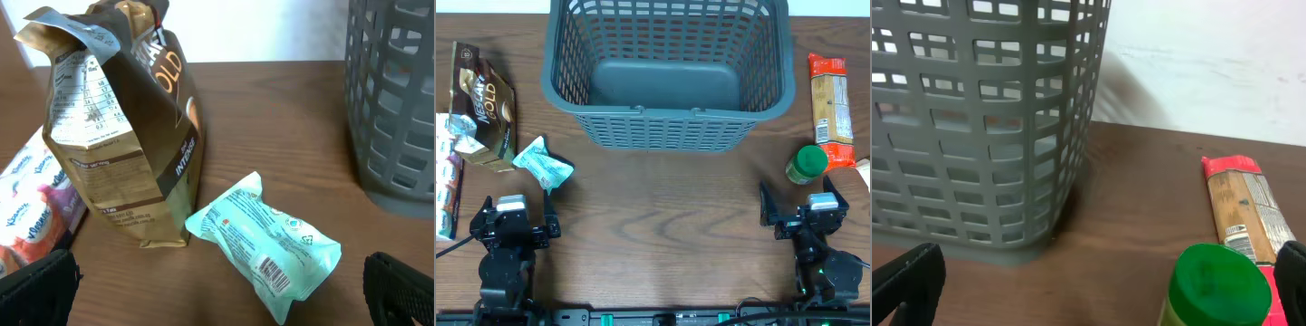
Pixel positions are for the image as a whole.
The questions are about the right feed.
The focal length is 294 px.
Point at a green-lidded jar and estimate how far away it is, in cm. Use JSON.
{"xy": [1217, 285], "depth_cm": 14.5}
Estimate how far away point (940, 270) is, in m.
0.094
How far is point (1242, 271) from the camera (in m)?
0.153
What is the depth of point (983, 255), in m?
0.286
